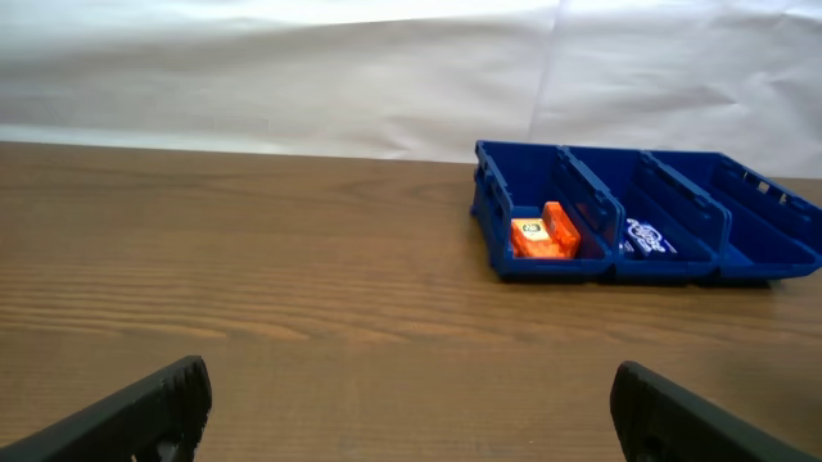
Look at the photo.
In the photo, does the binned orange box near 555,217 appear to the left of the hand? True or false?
False.
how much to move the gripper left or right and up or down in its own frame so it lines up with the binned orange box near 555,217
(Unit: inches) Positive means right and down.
[5.2, 3.8]
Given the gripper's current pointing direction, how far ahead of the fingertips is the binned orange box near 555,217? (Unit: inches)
12.3
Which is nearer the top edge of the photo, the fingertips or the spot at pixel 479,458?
The fingertips.
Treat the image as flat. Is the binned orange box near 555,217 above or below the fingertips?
Above.
